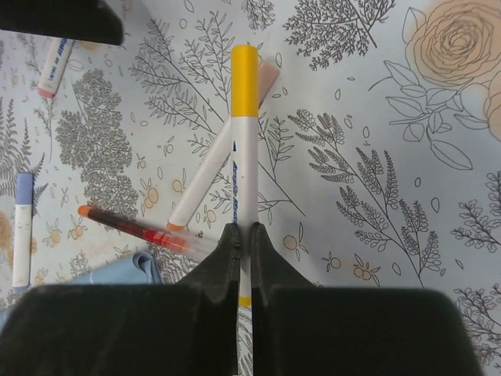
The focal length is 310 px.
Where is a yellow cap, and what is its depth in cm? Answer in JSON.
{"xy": [244, 55], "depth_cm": 13.1}
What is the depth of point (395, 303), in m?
0.033
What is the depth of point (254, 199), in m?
0.143
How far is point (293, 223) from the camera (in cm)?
17.7
